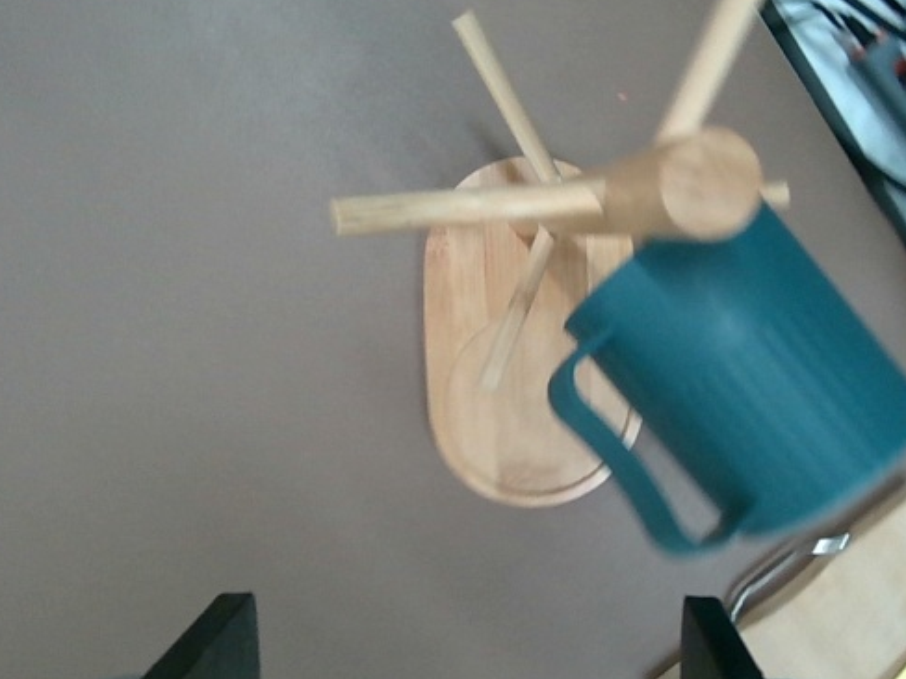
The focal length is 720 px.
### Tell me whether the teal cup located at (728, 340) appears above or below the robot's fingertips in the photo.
above

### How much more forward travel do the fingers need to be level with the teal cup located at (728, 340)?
5.1 centimetres

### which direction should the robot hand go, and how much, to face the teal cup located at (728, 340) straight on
7.3 centimetres right / 6.6 centimetres up

